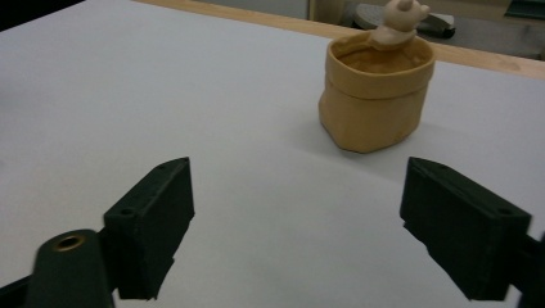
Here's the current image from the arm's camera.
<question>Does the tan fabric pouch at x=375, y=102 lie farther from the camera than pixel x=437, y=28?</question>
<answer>No.</answer>
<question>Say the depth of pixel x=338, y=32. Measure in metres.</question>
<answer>0.427</answer>
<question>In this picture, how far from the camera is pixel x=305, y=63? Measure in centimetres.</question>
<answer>33.8</answer>
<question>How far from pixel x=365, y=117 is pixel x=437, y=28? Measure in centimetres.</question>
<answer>183.8</answer>
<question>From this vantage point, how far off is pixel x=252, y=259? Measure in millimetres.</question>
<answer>173</answer>
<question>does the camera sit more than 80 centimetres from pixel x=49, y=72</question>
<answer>No.</answer>
